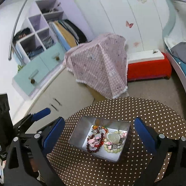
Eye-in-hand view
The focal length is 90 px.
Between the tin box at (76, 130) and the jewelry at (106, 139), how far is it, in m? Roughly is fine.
0.09 m
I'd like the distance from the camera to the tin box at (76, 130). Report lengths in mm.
236 mm
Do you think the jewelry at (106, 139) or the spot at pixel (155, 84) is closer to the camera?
the jewelry at (106, 139)
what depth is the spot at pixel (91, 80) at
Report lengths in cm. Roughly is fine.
106 cm
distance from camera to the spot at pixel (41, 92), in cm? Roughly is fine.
73 cm
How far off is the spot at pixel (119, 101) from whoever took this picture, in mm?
315 mm
